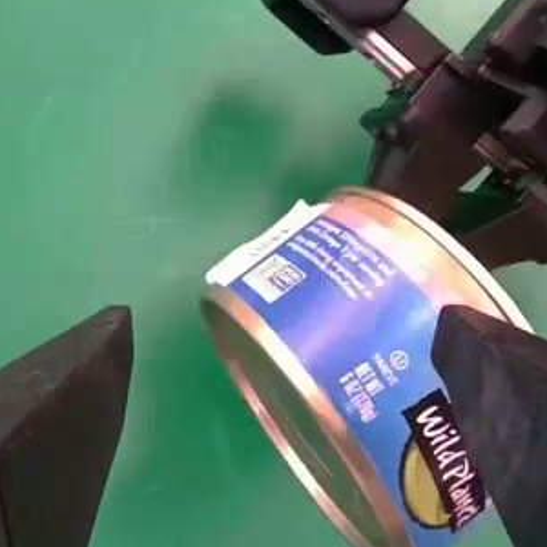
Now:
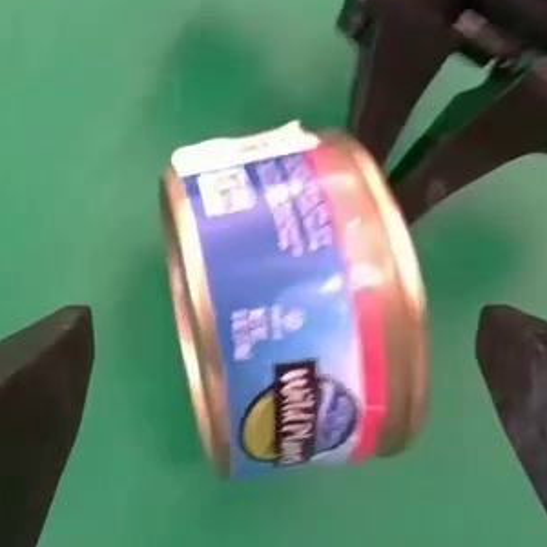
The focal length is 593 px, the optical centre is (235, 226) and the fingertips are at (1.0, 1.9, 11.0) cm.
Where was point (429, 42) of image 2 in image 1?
[457, 160]
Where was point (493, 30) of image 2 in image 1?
[504, 153]
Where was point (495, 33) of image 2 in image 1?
[504, 156]
